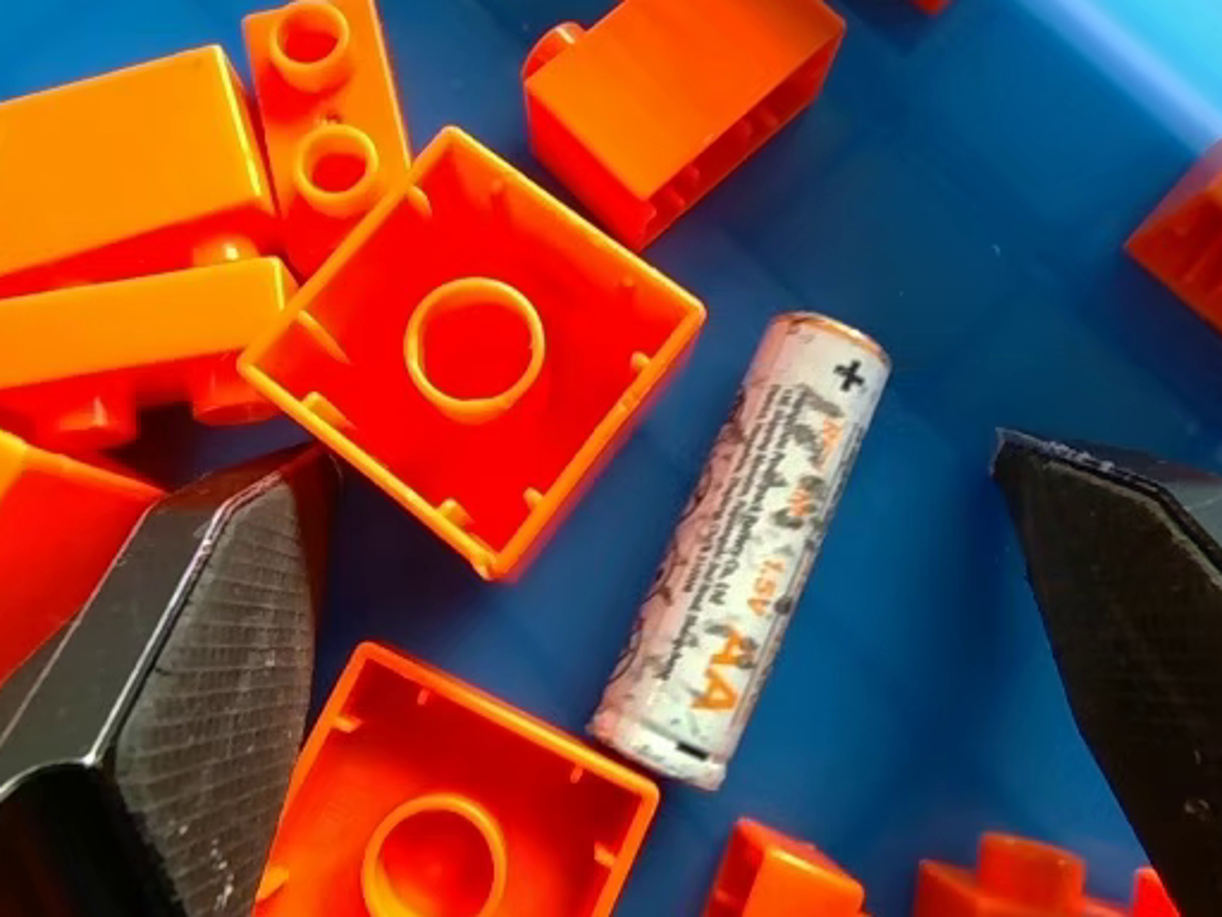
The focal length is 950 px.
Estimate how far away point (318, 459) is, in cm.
9.7
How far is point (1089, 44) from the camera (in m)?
0.125
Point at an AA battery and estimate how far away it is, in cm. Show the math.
Pixel: (743, 545)
Endpoints: (651, 767), (834, 323)
Apparent size = sqrt((834 - 651)^2 + (767 - 323)^2) = 480 px
Actual size: about 5.0 cm
Distance from the camera = focal length * actual size / apparent size = 950 * 5.0 / 480 = 9.9 cm
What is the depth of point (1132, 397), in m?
0.112
